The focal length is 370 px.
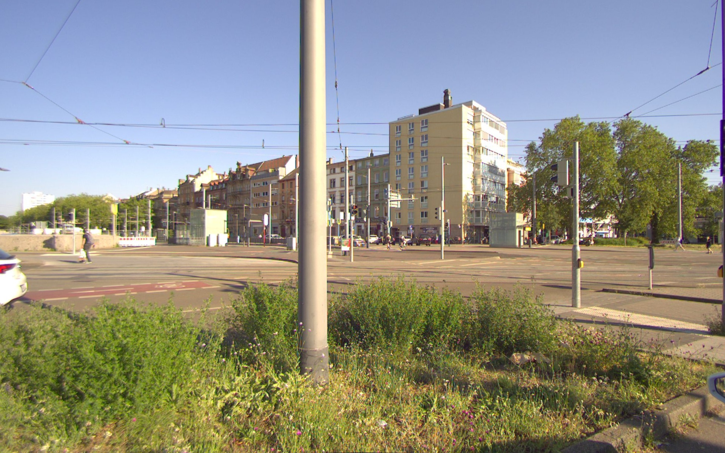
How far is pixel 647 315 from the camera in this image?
699 centimetres

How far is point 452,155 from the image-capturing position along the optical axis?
63.9m

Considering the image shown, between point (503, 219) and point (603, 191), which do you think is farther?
point (603, 191)

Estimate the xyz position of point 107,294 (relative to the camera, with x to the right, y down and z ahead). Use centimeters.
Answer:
(-620, 150, 892)

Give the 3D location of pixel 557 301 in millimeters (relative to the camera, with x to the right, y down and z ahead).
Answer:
(4369, 1579, 8433)

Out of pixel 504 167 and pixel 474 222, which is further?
pixel 504 167

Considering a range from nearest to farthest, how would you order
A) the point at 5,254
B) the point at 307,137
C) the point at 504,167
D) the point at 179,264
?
the point at 307,137 < the point at 5,254 < the point at 179,264 < the point at 504,167

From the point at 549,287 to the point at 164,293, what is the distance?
1030 centimetres

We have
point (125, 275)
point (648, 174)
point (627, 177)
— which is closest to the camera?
point (125, 275)

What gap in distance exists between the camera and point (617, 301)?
8.40 m

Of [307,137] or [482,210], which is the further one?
[482,210]

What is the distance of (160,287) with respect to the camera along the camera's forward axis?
10121 mm

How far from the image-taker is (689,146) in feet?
203

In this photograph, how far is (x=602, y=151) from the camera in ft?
172

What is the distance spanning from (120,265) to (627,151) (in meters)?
65.8

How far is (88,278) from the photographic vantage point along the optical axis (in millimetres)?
11982

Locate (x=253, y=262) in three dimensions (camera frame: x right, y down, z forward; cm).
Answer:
(-548, 156, 1829)

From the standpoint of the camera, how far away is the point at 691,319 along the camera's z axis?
6.58 metres

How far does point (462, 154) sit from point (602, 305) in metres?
58.5

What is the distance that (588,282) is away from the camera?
11507mm

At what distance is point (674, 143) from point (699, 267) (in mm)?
61187

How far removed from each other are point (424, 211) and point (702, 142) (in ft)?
152

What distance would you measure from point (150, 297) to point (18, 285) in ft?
7.91
